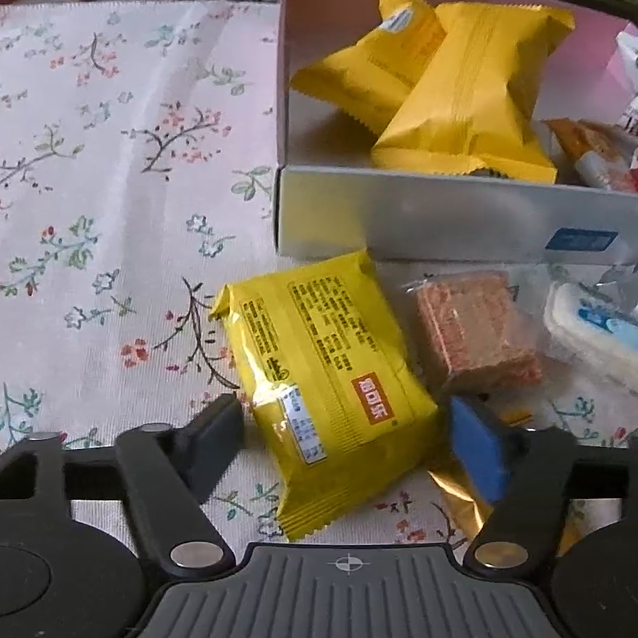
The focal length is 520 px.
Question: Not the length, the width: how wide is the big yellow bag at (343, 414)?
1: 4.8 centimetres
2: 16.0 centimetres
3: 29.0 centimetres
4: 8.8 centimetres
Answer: 1

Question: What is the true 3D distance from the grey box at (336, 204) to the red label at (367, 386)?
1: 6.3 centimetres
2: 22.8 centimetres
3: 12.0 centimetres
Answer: 1

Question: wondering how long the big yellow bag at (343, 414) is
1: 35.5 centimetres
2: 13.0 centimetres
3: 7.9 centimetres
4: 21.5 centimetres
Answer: 3

